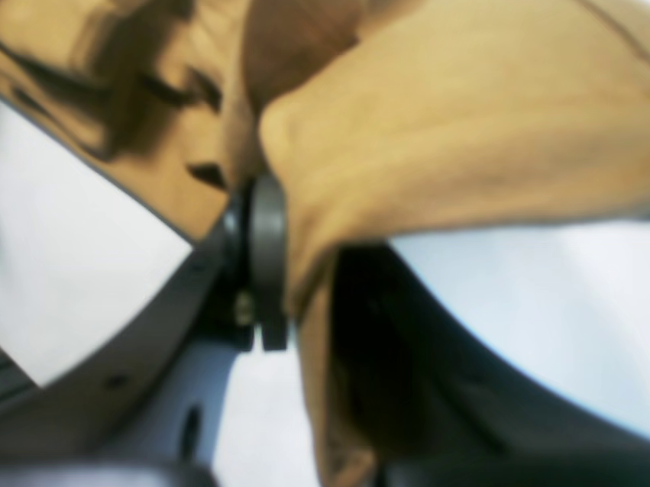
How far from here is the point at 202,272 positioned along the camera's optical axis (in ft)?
0.265

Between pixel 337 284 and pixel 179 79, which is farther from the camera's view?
pixel 179 79

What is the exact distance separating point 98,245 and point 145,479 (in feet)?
0.705

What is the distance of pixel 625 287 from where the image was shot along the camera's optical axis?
18.4 cm

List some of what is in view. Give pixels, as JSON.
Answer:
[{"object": "T-shirt", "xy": [489, 109]}]

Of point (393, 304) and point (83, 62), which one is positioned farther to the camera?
point (83, 62)

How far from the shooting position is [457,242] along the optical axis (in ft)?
0.628

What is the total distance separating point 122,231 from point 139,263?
0.020 m

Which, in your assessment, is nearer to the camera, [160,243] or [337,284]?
[337,284]

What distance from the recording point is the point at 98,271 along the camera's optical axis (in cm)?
22.1

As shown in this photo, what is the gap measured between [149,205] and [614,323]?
21.1cm

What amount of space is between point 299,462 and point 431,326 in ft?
0.573

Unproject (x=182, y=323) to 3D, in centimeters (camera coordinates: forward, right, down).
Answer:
(6.7, -2.3, 1.3)

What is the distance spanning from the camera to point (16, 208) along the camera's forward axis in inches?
8.95

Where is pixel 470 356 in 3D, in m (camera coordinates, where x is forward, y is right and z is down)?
(0.065, 0.021, 0.017)

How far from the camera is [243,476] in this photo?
8.61 inches

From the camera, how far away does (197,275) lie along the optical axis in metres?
0.080

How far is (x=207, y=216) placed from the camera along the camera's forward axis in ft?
0.612
